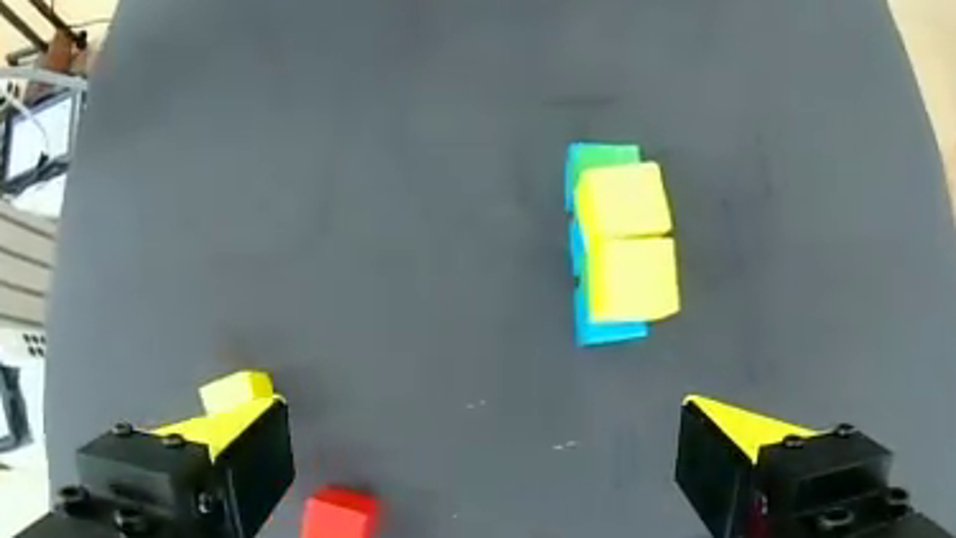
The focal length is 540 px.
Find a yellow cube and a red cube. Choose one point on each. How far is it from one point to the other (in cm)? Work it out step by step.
Yellow cube: pixel (630, 271), depth ≈ 20.8 cm
Red cube: pixel (342, 516), depth ≈ 22.7 cm
Difference in the image plane ≈ 18.0 cm
Depth difference = 22.7 − 20.8 = 1.9 cm
Total distance = √(difference in the image plane² + depth difference²) = √(18.0² + 1.9²) = 18.1 cm
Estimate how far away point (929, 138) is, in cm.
33.2
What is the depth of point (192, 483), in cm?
6.4
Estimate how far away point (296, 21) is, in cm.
34.2
